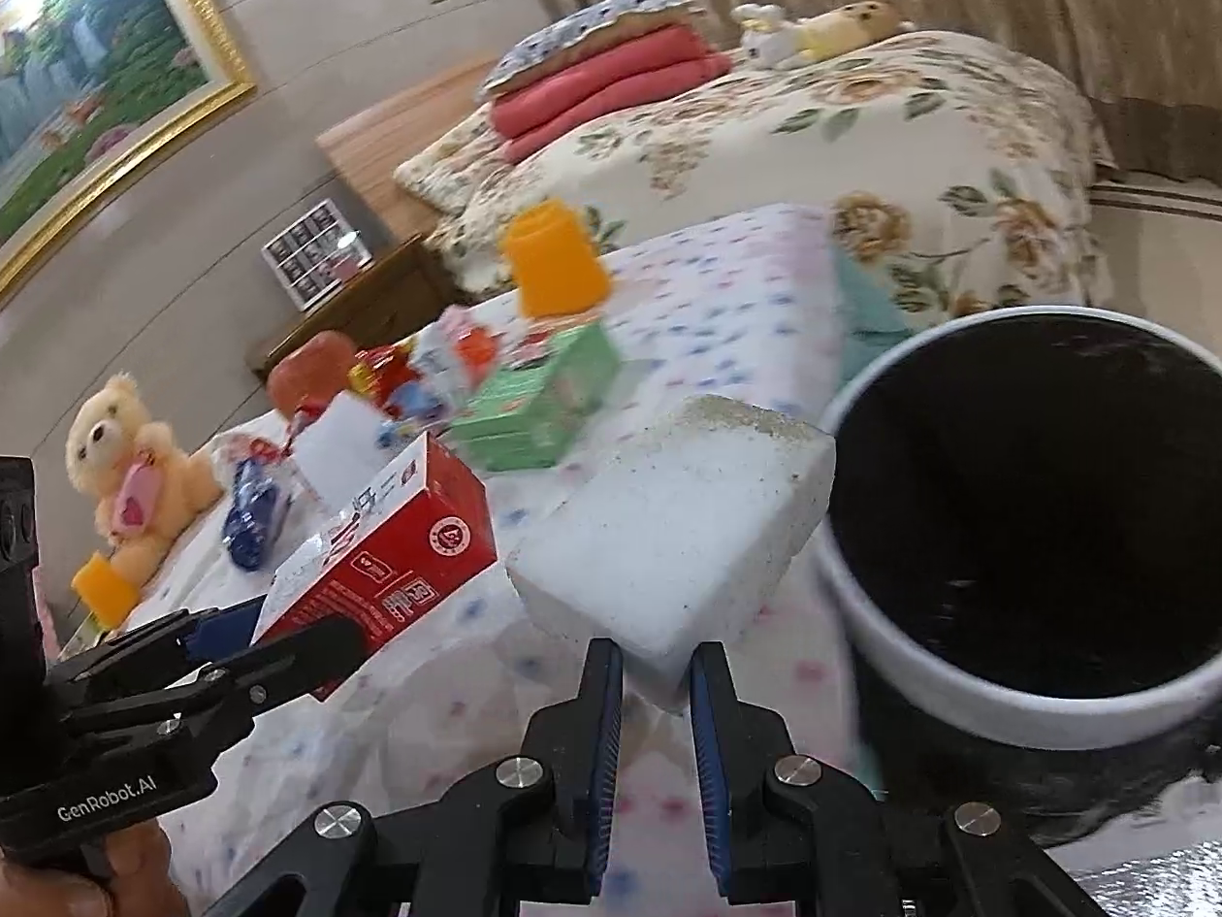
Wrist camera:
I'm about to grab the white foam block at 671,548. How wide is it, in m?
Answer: About 0.049 m, judging by the image.
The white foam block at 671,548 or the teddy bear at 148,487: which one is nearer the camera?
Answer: the white foam block
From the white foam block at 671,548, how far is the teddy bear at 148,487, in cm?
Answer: Estimated: 63.7 cm.
